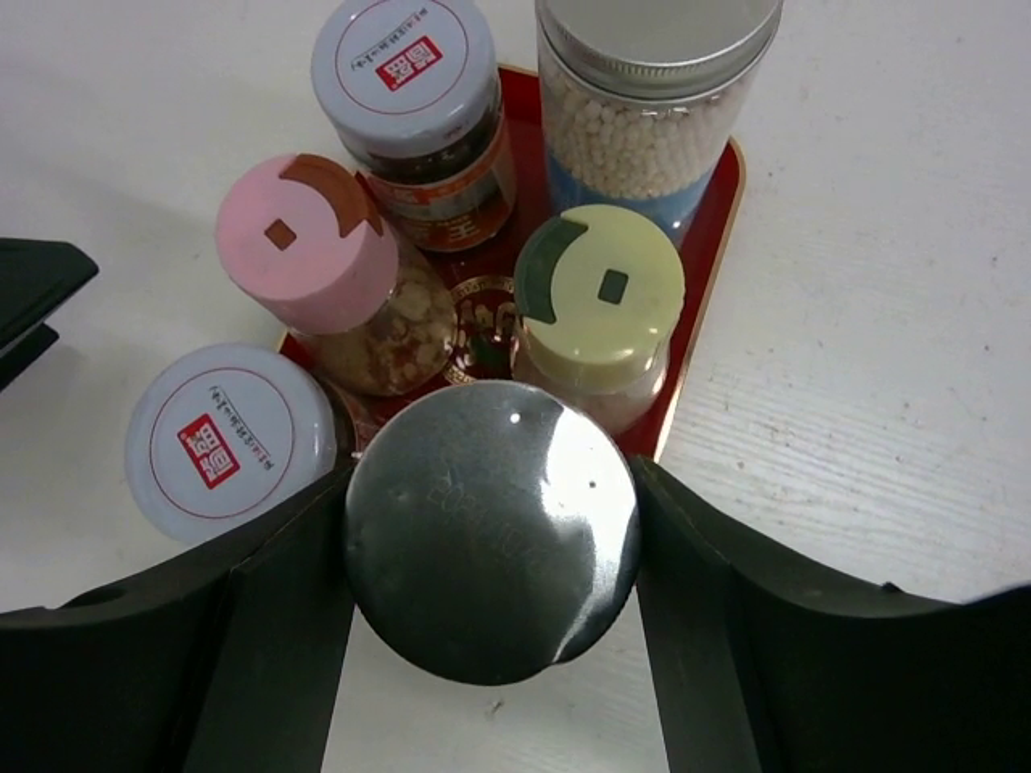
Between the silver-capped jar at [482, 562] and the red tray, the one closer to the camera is the silver-capped jar.
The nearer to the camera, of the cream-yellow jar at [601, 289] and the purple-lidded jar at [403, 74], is the cream-yellow jar.
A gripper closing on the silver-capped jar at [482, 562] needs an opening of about 5.3cm.
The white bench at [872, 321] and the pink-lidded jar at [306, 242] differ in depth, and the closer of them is the pink-lidded jar.
